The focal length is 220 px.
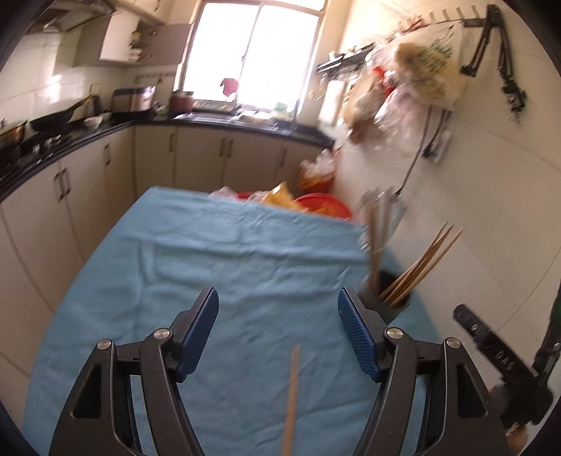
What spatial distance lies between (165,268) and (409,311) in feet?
1.587

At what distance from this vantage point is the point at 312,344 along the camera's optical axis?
284 millimetres

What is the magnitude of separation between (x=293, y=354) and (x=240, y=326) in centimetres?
8.6

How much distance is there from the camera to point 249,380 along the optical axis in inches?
8.66

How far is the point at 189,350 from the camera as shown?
71 millimetres

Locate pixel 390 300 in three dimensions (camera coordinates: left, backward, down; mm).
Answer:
(-172, -289, 103)

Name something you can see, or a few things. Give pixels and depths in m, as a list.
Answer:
- blue cloth (217,267): 0.365 m

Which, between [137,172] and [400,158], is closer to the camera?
[400,158]

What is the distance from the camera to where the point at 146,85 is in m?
1.343

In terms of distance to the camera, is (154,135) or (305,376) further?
(154,135)

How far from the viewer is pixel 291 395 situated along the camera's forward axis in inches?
8.35

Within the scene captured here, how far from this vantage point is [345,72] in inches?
45.65

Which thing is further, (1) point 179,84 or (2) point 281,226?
(1) point 179,84

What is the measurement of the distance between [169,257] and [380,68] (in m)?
0.936

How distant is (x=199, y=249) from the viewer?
38.6 centimetres

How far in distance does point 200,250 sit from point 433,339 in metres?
0.504

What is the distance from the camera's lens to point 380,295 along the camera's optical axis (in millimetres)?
302

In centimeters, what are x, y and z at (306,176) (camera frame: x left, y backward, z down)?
(-16.9, -127.1, -34.4)
